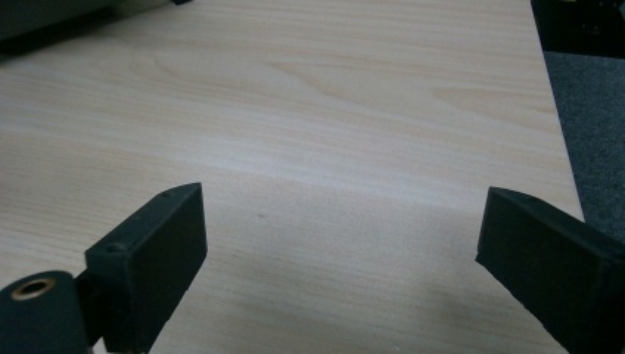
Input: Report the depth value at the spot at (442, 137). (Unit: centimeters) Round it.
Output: 11
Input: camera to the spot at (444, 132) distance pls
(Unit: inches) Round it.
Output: 5
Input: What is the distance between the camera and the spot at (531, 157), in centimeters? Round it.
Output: 11
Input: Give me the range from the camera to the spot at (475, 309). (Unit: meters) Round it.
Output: 0.08
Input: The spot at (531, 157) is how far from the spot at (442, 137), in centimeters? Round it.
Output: 3
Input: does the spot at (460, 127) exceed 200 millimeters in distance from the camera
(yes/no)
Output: No.
